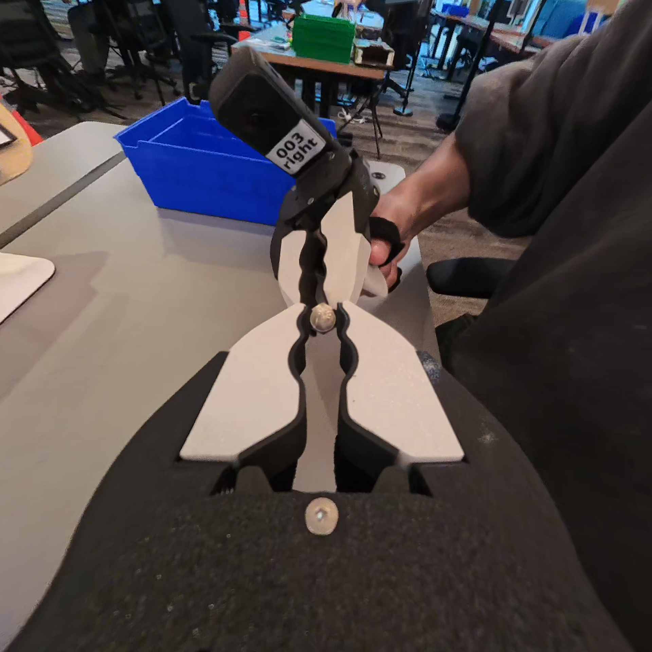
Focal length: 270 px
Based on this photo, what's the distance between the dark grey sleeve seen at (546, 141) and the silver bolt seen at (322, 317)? About 33.7 centimeters.
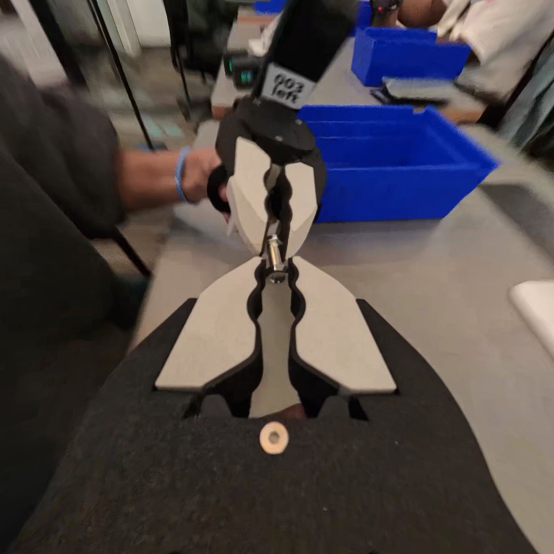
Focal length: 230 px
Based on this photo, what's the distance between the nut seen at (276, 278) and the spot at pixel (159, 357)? About 8.5 centimeters.
